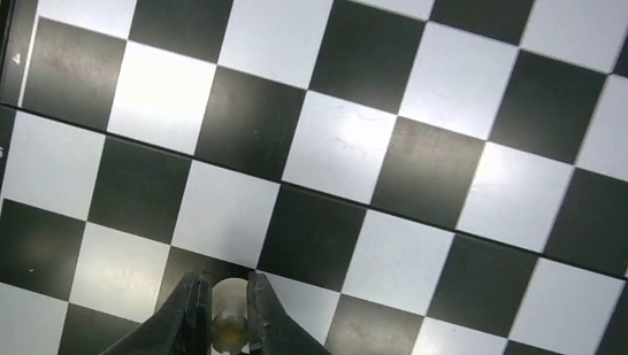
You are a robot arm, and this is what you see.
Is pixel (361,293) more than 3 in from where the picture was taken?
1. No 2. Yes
2.
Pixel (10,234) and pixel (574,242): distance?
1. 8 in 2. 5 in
1.
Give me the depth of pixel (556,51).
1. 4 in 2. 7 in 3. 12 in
2.
